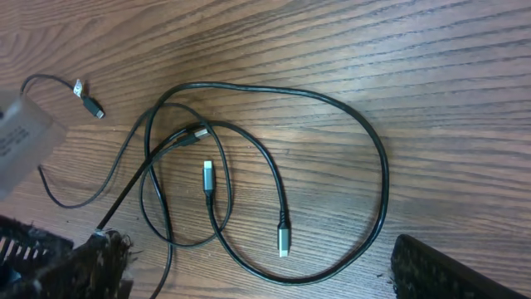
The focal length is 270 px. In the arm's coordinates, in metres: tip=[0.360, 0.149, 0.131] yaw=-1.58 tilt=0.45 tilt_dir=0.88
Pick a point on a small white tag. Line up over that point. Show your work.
Small white tag: pixel (78, 87)
Spot straight below the gripper: (322, 167)
Error right in the picture: about -0.277 m
Error up in the picture: about 0.069 m
Picture right, in the arm's axes = (cos(yaw), sin(yaw)) = (cos(-1.58), sin(-1.58)) = (-0.009, -1.000)
Picture up, in the arm's axes = (-sin(yaw), cos(yaw)) = (1.000, -0.009)
Move = error right * picture right + error up * picture up = -0.277 * (-0.009, -1.000) + 0.069 * (1.000, -0.009) = (0.071, 0.276) m
Goal = tip + move = (0.360, 0.149) + (0.071, 0.276) = (0.431, 0.425) m
Length of the move = sqrt(0.071^2 + 0.276^2) = 0.285 m
Lined up before the move (within 0.02 m)? 0.285 >= 0.02, so no
